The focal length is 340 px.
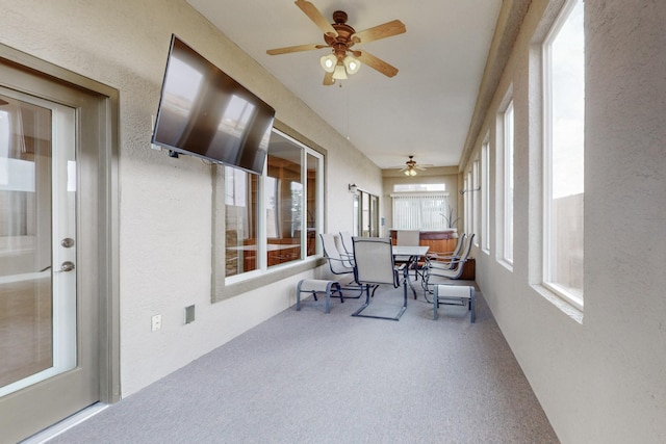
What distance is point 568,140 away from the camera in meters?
1.95

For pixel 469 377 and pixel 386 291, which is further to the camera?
pixel 386 291

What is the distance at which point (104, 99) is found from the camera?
2.12m

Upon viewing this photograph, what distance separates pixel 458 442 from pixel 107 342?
2150mm

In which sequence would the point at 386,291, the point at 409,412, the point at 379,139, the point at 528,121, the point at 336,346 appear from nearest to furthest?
the point at 409,412 → the point at 528,121 → the point at 336,346 → the point at 386,291 → the point at 379,139

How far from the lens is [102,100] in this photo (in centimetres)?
212

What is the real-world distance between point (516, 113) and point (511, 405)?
221 cm

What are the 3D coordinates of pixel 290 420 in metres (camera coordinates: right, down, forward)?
(-0.25, 1.16, 1.96)

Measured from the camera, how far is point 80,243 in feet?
6.71

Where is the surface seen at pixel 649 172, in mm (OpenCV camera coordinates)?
(968, -153, 1023)

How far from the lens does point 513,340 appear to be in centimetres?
291

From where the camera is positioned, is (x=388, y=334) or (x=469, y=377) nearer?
(x=469, y=377)

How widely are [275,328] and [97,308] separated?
1840mm

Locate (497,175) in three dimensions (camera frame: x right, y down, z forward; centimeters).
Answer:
(190, -54, 387)

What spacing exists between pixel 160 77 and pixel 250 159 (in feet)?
3.08

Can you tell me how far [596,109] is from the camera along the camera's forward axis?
4.51ft

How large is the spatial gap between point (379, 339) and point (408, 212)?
835cm

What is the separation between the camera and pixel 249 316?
3.56 m

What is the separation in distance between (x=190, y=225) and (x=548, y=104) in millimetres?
2799

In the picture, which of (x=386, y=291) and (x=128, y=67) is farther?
(x=386, y=291)

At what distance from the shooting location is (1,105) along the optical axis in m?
1.72

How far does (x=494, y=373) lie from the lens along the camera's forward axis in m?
2.54

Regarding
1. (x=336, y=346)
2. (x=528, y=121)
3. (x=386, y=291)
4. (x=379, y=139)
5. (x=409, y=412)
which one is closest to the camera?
(x=409, y=412)
